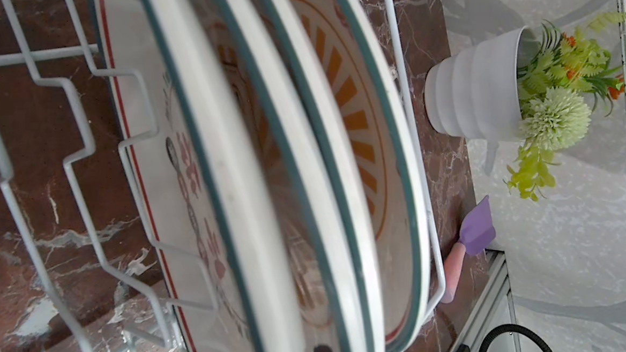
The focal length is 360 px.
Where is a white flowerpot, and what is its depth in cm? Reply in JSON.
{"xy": [475, 90], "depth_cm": 42.5}
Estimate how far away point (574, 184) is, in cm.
56.8
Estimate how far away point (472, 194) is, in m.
0.59
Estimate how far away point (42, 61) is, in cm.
19.1
